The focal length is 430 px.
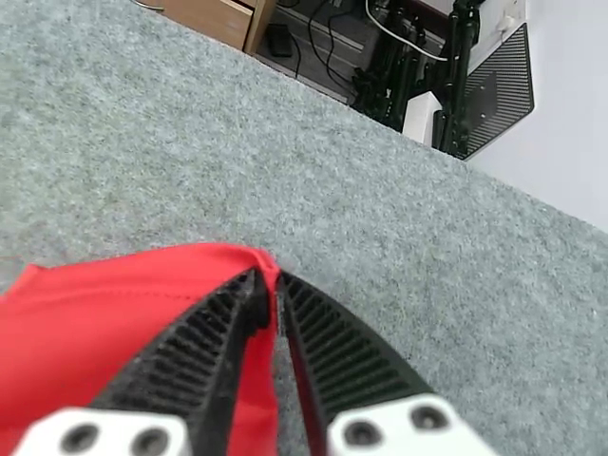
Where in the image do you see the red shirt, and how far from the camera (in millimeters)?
[105, 304], 145 millimeters

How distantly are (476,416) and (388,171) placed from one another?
5.11 inches

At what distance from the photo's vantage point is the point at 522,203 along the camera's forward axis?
26.5 centimetres

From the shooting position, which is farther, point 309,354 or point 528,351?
point 528,351

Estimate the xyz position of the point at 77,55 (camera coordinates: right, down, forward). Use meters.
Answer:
(-0.106, -0.080, 0.207)

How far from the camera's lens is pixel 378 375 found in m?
0.093

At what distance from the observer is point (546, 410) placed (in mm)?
216

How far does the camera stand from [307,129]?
23.3cm

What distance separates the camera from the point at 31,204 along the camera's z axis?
176 millimetres

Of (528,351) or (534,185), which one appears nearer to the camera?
(528,351)

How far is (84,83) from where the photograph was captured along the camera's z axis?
20.3 cm

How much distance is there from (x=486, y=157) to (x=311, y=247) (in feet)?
2.479

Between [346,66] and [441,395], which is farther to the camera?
[346,66]

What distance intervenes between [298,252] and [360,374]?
0.113m

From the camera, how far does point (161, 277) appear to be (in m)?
0.156

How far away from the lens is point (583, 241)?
0.268 metres

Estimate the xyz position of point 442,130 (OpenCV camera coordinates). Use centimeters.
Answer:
(30.1, -19.6, 91.1)

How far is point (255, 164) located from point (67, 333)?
113 millimetres
